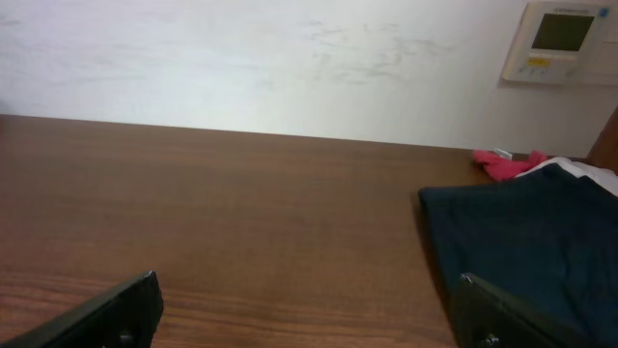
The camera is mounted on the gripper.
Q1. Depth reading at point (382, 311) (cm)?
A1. It's roughly 28.7 centimeters from the lens.

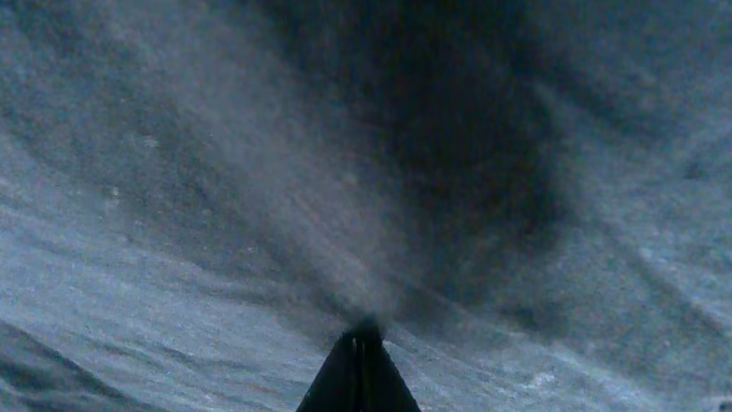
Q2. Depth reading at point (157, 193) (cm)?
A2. It's roughly 7.9 centimeters from the lens.

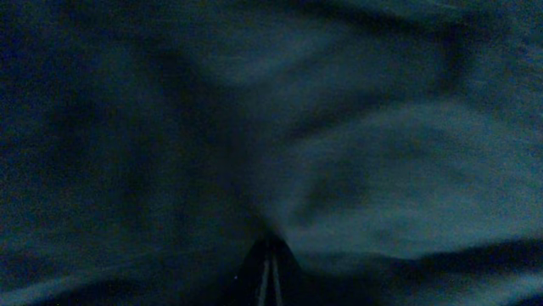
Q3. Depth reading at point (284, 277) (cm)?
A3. It's roughly 6.5 centimeters from the lens.

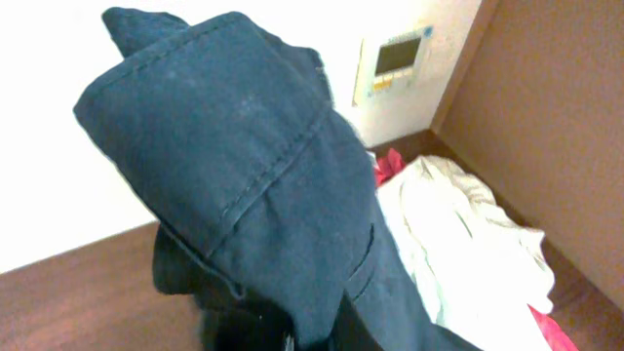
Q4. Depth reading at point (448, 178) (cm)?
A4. It's roughly 58.6 centimeters from the lens.

